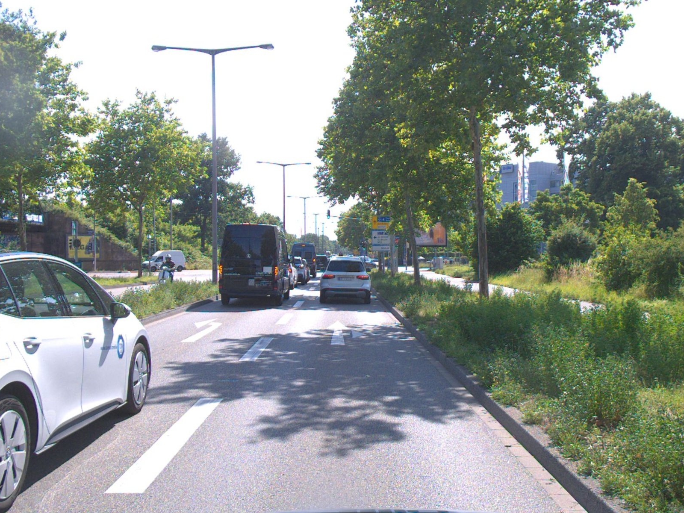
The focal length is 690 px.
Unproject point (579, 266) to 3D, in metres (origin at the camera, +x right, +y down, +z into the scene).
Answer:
(11.73, 0.49, 33.82)

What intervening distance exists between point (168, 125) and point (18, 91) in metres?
19.6

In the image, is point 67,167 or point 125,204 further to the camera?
point 125,204

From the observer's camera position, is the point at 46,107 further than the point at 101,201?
No

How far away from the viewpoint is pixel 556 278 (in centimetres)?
3316

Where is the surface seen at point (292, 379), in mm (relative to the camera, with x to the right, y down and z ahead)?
(-641, 1525, 8983)

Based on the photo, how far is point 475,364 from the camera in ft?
29.6

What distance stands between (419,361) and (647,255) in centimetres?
1620

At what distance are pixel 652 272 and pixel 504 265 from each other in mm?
25207

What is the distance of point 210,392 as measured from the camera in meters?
8.03

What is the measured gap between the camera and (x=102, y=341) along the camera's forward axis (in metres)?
5.74

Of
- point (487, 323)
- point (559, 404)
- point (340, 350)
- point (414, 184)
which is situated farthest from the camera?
point (414, 184)

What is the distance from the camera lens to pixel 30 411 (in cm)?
442

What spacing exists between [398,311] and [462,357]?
9798mm

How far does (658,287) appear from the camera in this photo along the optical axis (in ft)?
76.3

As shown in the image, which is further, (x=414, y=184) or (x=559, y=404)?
(x=414, y=184)

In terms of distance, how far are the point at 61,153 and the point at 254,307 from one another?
14.7 meters

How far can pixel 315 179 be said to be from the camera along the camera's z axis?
61206mm

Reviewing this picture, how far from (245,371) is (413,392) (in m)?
2.52

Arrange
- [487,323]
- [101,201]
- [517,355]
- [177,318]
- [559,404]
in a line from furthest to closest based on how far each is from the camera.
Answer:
[101,201], [177,318], [487,323], [517,355], [559,404]

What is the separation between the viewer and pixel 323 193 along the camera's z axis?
60.8 meters

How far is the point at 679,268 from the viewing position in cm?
2254

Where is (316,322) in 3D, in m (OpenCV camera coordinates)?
(-0.61, 1.55, 16.92)
